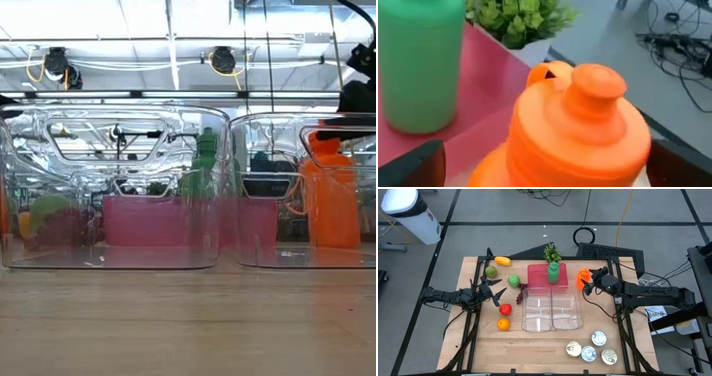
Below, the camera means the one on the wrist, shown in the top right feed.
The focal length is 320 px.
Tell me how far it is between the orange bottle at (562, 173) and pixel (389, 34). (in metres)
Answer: Approximately 0.19m.
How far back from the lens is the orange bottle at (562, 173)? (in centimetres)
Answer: The depth is 9cm.
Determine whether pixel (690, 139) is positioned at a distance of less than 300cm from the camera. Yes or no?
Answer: Yes.
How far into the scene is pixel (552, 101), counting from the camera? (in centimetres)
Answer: 10cm from the camera.
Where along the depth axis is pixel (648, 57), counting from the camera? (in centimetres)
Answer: Around 220cm.
